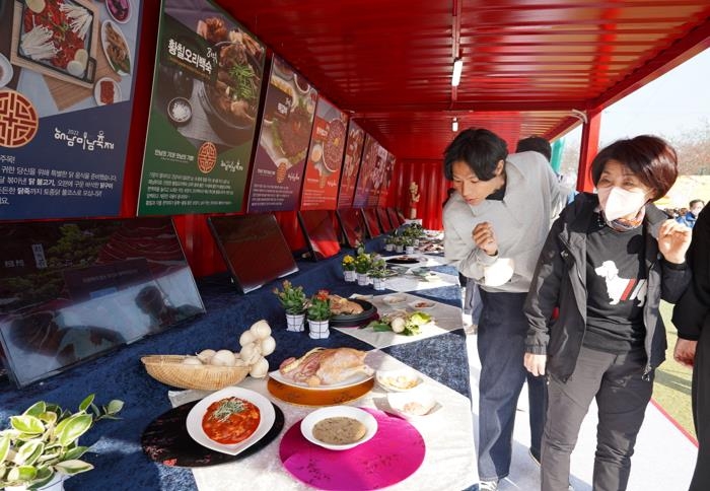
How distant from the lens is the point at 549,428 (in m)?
1.62

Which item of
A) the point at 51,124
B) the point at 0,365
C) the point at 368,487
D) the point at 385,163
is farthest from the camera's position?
the point at 385,163

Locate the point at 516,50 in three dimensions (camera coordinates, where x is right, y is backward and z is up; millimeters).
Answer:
(1331, -3121, 1606)

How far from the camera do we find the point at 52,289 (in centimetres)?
114

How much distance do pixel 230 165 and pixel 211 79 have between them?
0.49m

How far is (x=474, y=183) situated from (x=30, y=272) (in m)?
1.61

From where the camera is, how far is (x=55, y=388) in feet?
3.33

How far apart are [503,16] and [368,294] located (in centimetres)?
209

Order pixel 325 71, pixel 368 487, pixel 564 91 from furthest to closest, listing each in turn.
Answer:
pixel 564 91 → pixel 325 71 → pixel 368 487

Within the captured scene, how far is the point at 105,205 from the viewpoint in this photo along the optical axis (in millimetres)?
1511

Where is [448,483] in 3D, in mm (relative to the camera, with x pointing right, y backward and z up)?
(222, -897, -563)

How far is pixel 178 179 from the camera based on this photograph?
1.91 m

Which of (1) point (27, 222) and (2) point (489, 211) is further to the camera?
(2) point (489, 211)

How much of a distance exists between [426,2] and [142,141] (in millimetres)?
1829

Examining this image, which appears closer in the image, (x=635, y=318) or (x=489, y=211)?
(x=635, y=318)

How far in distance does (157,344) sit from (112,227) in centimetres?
47

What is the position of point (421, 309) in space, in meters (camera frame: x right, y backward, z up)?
(0.41, -2.34, -0.40)

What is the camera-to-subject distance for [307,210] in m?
3.68

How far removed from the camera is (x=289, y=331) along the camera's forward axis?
1933 mm

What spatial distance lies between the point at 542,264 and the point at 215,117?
5.96 feet

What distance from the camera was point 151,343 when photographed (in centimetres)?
133

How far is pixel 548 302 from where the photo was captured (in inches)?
61.1

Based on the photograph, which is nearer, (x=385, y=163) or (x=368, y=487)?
(x=368, y=487)
